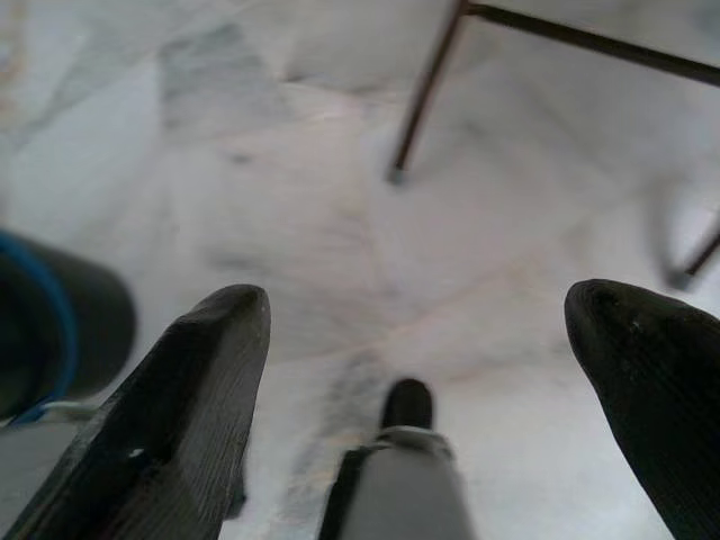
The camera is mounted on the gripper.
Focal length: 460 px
(1) the depth at the table leg @ [422, 101]?
Solution: 604 mm
(2) What's the camera depth reading for the spot at pixel [302, 156]?
Solution: 713 mm
(3) Give an estimate of the distance between the table leg @ [422, 101] and the spot at pixel [302, 156].
Solution: 211 mm
